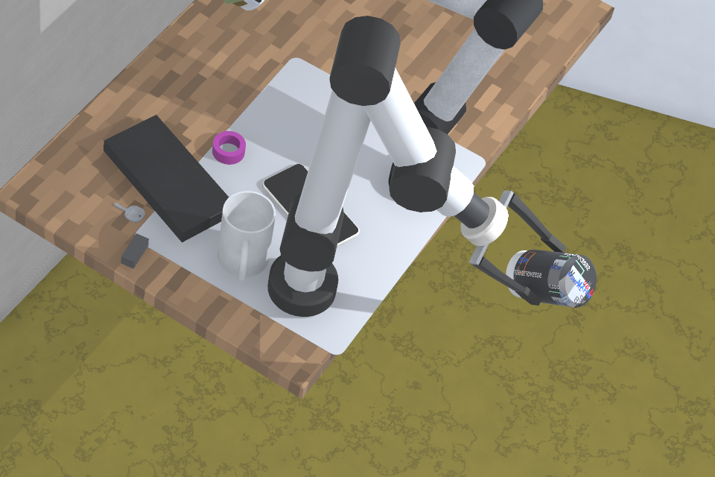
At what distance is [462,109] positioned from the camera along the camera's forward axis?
9.246ft

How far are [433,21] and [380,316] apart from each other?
815 mm

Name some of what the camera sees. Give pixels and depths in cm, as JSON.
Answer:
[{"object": "mug", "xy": [246, 234], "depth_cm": 273.0}, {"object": "jar", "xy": [554, 276], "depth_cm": 263.3}]

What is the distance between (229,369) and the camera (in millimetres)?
3684

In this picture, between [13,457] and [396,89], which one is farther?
[13,457]

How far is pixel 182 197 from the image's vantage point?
2849 millimetres

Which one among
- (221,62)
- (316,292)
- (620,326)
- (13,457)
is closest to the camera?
(316,292)

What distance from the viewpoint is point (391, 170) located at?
2.92m

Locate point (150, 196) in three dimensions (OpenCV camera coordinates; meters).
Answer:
(-0.297, -0.061, 2.848)

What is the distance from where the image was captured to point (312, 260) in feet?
8.80

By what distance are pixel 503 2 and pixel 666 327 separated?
1.45m

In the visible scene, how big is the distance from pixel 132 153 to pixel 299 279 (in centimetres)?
33.7

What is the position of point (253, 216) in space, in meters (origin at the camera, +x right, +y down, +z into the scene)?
(-0.148, -0.031, 2.812)

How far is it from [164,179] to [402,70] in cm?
45.0

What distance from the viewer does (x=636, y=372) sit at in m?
3.80

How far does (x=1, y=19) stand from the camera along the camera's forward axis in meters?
3.06

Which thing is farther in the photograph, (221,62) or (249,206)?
(221,62)

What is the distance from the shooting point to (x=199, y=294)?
278.4 centimetres
